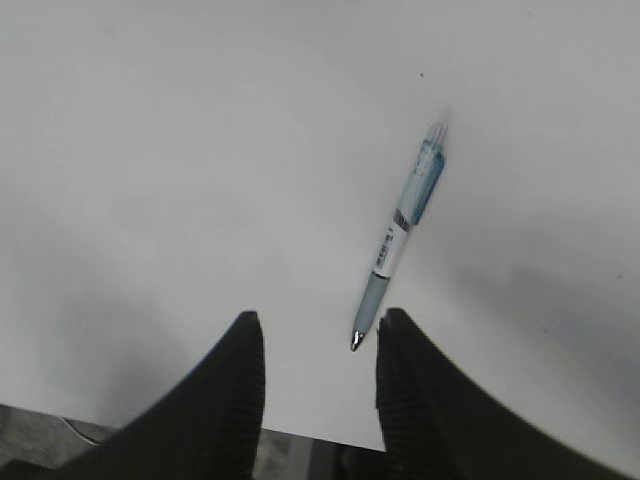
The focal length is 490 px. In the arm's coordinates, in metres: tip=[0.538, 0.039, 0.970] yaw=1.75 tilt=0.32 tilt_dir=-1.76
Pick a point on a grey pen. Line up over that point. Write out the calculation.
Grey pen: pixel (430, 162)
Spot straight below the gripper: (402, 172)
Error right in the image ≈ 0.016 m
Error up in the image ≈ 0.008 m
Image right, in the arm's axes = (cos(yaw), sin(yaw)) = (cos(1.75), sin(1.75)) = (-0.178, 0.984)
Image up, in the arm's axes = (-sin(yaw), cos(yaw)) = (-0.984, -0.178)
Move = error right × image right + error up × image up = 0.016 × (-0.178, 0.984) + 0.008 × (-0.984, -0.178) = (-0.011, 0.014) m
Goal = tip + move = (0.538, 0.039) + (-0.011, 0.014) = (0.527, 0.053) m
Length of the move = √((-0.011)² + 0.014²) = 0.018 m
Lined up to begin with (within 0.02 m)? 0.018 < 0.02, so yes
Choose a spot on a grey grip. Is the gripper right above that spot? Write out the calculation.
Grey grip: pixel (376, 285)
Spot straight below the gripper: (402, 172)
Error right in the image ≈ -0.009 m
Error up in the image ≈ -0.066 m
Image right, in the arm's axes = (cos(yaw), sin(yaw)) = (cos(1.75), sin(1.75)) = (-0.178, 0.984)
Image up, in the arm's axes = (-sin(yaw), cos(yaw)) = (-0.984, -0.178)
Move = error right × image right + error up × image up = -0.009 × (-0.178, 0.984) + (-0.066) × (-0.984, -0.178) = (0.067, 0.003) m
Goal = tip + move = (0.538, 0.039) + (0.067, 0.003) = (0.605, 0.042) m
Length of the move = √(0.067² + 0.003²) = 0.067 m
Lined up (within 0.02 m)? 0.067 ≥ 0.02, so no
